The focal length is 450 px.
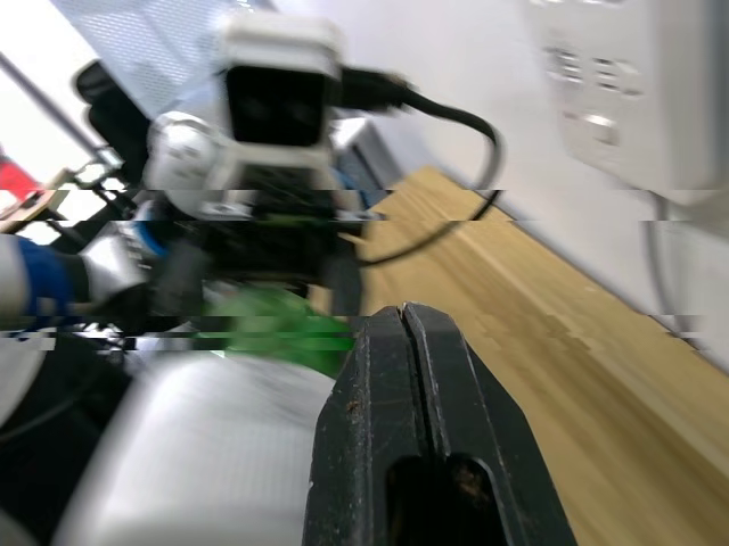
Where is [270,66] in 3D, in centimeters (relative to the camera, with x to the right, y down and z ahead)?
(-3.3, -7.1, 15.4)

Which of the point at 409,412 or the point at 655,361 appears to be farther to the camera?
the point at 655,361

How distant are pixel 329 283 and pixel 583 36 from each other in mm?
156

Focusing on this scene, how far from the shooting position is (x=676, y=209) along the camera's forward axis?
270 millimetres

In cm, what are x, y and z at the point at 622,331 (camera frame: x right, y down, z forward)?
(22.0, 5.1, 38.1)

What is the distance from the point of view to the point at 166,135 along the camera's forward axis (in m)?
0.27

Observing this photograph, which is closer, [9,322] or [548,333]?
[9,322]

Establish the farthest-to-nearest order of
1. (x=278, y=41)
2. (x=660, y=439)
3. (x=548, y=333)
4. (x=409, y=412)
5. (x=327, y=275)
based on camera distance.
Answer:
1. (x=548, y=333)
2. (x=660, y=439)
3. (x=327, y=275)
4. (x=278, y=41)
5. (x=409, y=412)

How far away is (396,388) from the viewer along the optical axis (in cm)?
6.8

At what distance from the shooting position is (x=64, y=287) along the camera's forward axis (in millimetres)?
339

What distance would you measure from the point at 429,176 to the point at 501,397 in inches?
27.59

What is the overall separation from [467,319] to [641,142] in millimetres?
302

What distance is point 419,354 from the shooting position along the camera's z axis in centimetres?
7.4

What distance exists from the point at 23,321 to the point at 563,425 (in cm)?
41.9

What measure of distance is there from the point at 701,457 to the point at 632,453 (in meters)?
0.04

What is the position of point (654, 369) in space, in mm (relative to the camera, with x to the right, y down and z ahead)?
(225, 76, 346)

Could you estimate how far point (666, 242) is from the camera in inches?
11.91

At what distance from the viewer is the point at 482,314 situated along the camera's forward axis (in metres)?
0.48

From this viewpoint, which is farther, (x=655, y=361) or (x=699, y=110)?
(x=655, y=361)

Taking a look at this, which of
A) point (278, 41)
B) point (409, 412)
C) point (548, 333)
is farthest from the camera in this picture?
point (548, 333)

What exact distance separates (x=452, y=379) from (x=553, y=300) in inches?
16.22

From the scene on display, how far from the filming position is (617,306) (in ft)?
1.31

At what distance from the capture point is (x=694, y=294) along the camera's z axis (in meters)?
0.31
